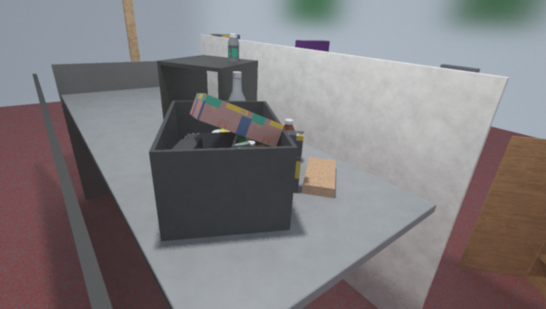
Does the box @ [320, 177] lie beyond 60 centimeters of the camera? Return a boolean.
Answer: true
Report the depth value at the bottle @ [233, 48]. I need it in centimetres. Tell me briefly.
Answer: That's 112.7 centimeters.
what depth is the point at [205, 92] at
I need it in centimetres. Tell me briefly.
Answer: Estimated at 136.0 centimeters.
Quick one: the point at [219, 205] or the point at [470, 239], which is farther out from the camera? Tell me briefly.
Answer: The farther one is the point at [470, 239].
